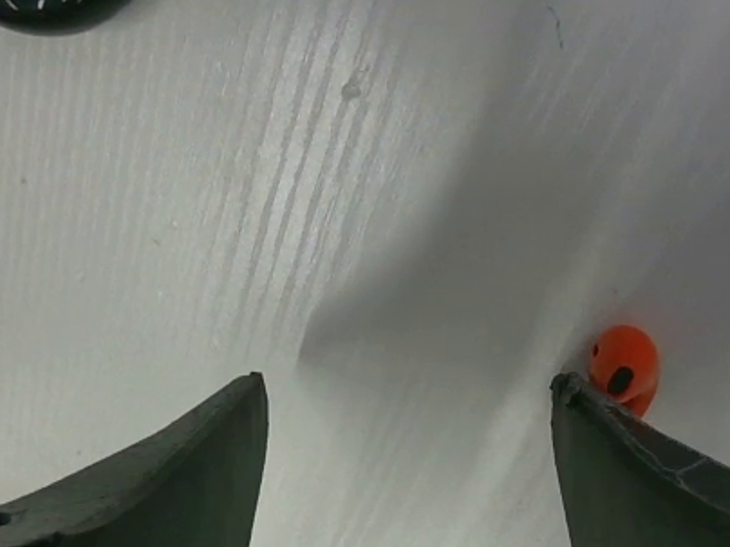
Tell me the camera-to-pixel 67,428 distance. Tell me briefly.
Roughly 19.1 centimetres from the viewpoint.
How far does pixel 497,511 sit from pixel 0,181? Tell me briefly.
14.0 centimetres or so.
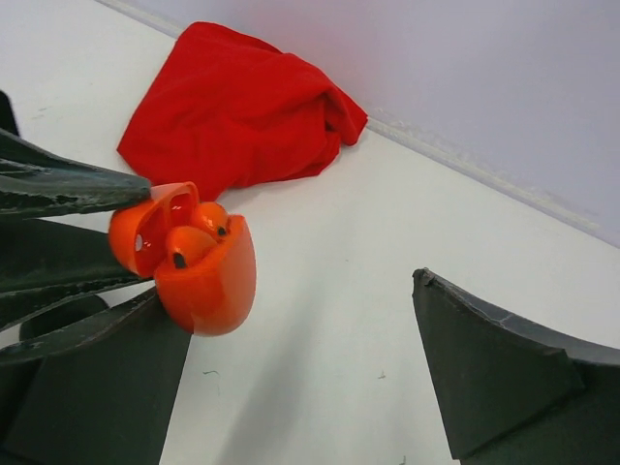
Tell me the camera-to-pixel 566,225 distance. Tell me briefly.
Roughly 51.1 centimetres from the viewpoint.
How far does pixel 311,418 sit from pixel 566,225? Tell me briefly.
45.8 centimetres or so.
